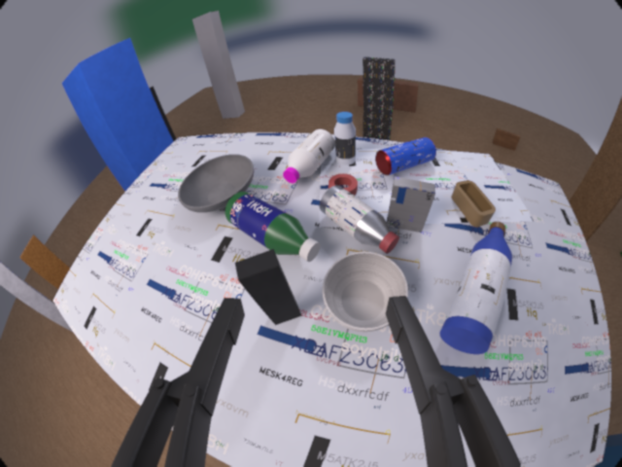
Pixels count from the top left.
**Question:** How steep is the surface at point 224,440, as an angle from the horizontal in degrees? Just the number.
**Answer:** 0

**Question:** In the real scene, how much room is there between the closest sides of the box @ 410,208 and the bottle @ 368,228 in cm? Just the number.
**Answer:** 1.2

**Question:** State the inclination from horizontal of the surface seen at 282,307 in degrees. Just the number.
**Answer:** 90

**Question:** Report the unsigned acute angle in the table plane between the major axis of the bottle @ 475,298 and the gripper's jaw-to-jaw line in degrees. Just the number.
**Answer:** 51

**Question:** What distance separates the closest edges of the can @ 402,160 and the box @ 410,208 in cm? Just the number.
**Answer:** 9.7

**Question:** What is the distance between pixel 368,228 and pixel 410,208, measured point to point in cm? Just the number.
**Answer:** 7.3

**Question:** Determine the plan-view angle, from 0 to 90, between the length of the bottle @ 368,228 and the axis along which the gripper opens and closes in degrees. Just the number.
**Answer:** 51

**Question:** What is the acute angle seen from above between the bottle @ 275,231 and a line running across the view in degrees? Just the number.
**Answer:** 38

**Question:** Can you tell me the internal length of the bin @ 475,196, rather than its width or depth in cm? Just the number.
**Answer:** 7.2

